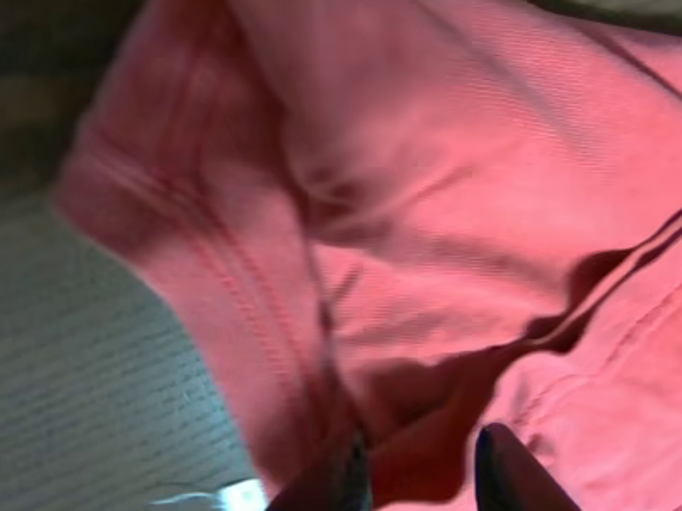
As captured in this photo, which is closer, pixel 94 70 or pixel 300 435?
pixel 94 70

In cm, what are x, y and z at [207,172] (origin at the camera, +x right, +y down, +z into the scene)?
(-2.9, -1.8, 12.9)

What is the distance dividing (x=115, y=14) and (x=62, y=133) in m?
0.03

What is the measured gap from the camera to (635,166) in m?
0.14

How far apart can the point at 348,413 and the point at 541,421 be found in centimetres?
6.5

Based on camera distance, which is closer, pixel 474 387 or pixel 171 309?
pixel 171 309

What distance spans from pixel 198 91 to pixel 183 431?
0.09m

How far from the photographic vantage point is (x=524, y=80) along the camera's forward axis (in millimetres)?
128

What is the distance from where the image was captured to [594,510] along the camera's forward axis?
19.0cm

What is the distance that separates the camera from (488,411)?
6.22 inches

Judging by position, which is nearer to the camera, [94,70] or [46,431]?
[94,70]

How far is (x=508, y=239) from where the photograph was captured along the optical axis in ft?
0.47

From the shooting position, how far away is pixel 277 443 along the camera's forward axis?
0.496 feet

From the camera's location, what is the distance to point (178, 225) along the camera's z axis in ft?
0.43

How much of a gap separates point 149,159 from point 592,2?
113 millimetres

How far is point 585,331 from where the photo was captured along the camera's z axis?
6.29 inches

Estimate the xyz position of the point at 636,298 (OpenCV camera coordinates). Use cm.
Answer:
(9.2, 1.4, 16.1)

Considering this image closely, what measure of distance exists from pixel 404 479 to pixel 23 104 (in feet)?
0.43

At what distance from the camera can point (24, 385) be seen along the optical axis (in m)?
0.14

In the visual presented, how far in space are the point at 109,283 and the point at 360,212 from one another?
0.06 meters

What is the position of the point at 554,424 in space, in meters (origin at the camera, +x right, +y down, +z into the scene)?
(0.070, 0.056, 0.173)
